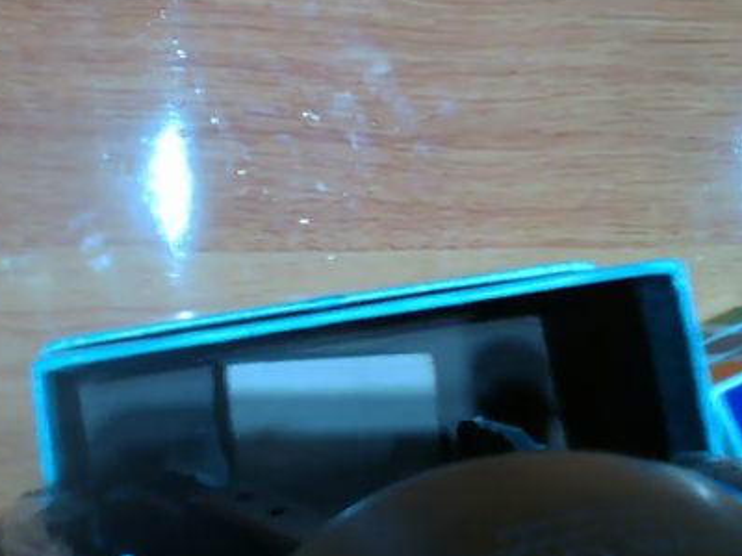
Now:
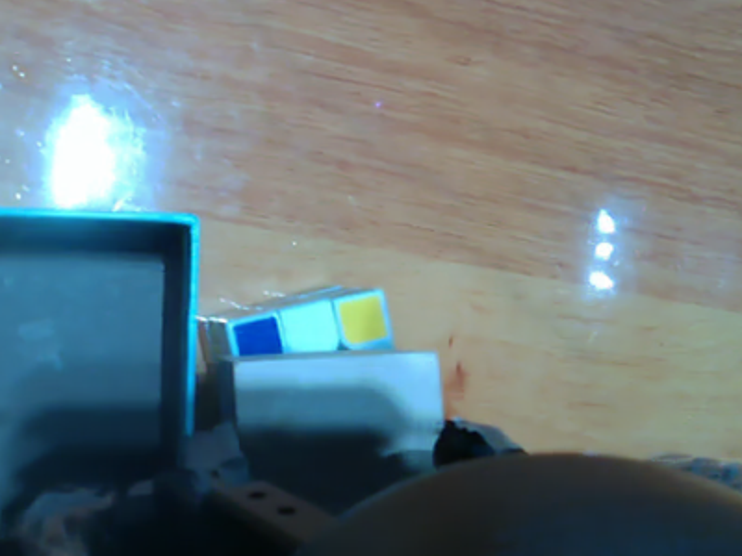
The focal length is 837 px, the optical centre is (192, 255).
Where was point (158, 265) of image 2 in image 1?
[529, 319]
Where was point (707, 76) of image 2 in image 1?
out of view
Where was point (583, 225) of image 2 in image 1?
out of view
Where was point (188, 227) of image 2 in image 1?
[667, 276]
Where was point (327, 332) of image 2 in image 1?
out of view
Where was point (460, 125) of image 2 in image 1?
out of view
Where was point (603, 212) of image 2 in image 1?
out of view
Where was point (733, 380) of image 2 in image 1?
out of view
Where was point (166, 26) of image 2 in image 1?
[471, 21]
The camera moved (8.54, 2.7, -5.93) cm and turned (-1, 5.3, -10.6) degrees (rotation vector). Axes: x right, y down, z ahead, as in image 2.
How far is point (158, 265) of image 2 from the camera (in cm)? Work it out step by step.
In image 1: (529, 319)
Lens distortion: small
Without the rotation = (529, 319) rotated by (1, -5.3, 10.6) degrees = (427, 355)
Disparity in x = 427 - 158 = 269 px
Pixels from centre = 427 - 192 = 235 px
Depth = (focal length * move right - pixels from centre * move ahead) / disparity = (837 * 8.54 - 235 * (-5.93)) / 269 = (7147.98 - (-1393.55)) / 269 = 8541.53 / 269 = 31.8 cm
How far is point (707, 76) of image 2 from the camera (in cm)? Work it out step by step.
In image 1: out of view, so can't triangulate
Depth ≈ 36.2 cm
